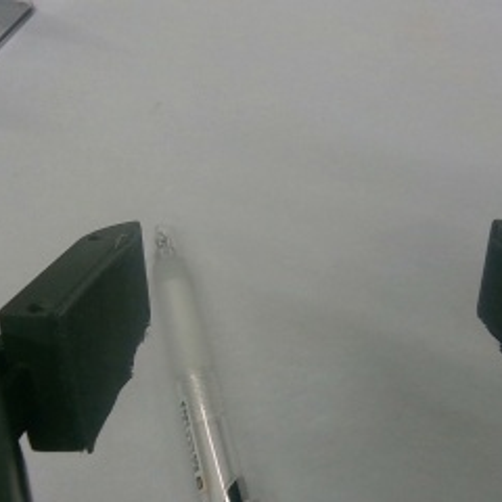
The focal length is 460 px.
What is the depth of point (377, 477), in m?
0.117
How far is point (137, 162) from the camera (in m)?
0.179
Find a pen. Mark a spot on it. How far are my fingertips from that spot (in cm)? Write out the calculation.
Where the fingertips would meet: pixel (317, 277), depth ≈ 11.2 cm
Pen: pixel (203, 427), depth ≈ 12.2 cm
Ahead = object depth - fingertip depth = 12.2 - 11.2 = 1.0 cm
Right of the fingertips ≈ -3.0 cm
Down from the fingertips ≈ 4.1 cm
Straight-line distance = √(ahead² + right² + down²) = √(1.0² + (-3.0)² + 4.1²) = 5.2 cm
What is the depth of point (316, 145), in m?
0.176
